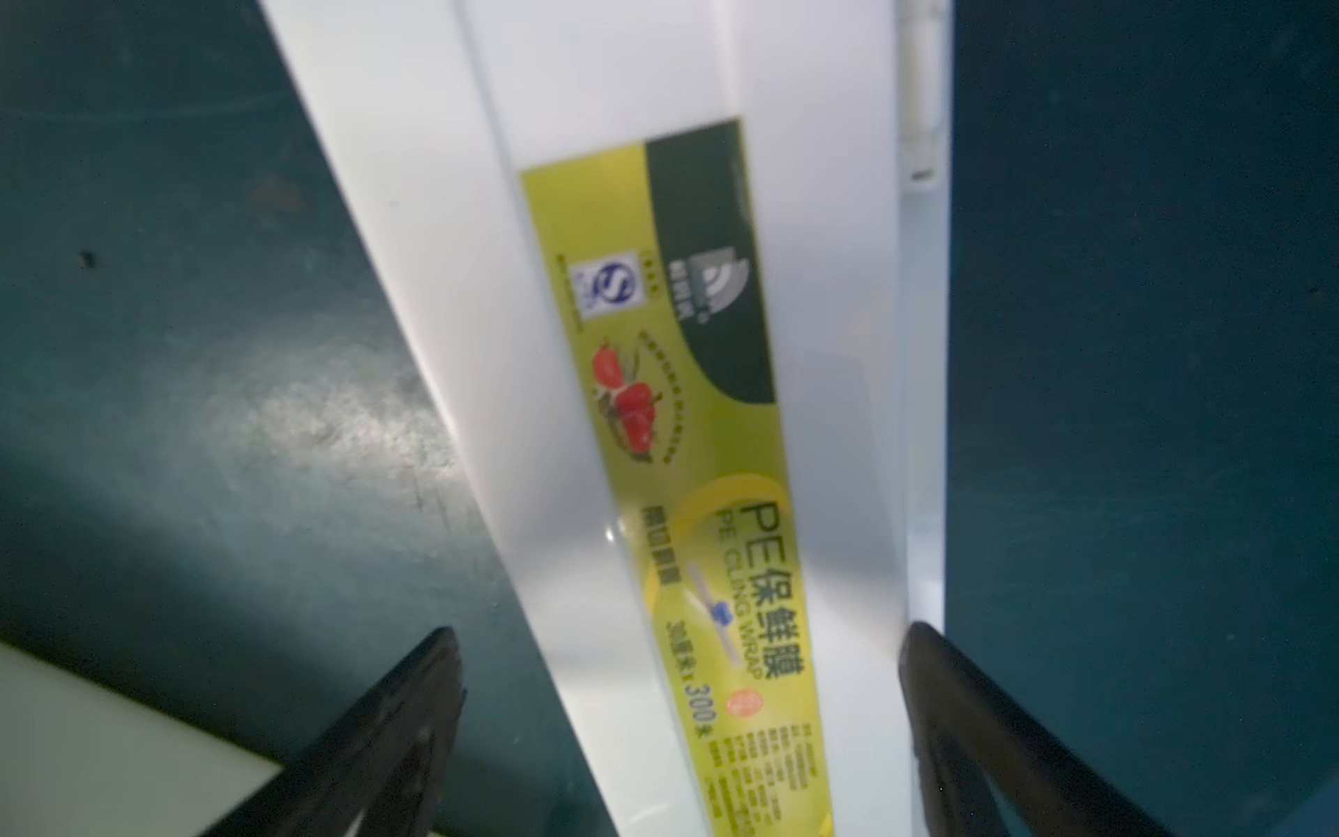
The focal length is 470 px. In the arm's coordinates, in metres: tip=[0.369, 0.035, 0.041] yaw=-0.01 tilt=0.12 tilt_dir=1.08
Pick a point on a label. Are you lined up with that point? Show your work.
Label: at (697, 435)
Going straight down, the gripper lands at: (670, 657)
Offset right in the picture ≈ 0.004 m
Offset up in the picture ≈ 0.047 m
Picture right, in the arm's axes = (cos(yaw), sin(yaw)) = (cos(-0.01), sin(-0.01)) = (1.000, -0.010)
Picture up, in the arm's axes = (-sin(yaw), cos(yaw)) = (0.010, 1.000)
Move = offset right * picture right + offset up * picture up = 0.004 * (1.000, -0.010) + 0.047 * (0.010, 1.000) = (0.004, 0.047) m
Goal = tip + move = (0.369, 0.035) + (0.004, 0.047) = (0.373, 0.082) m
Length of the move = sqrt(0.004^2 + 0.047^2) = 0.047 m
Lined up (within 0.02 m)? 0.047 >= 0.02, so no
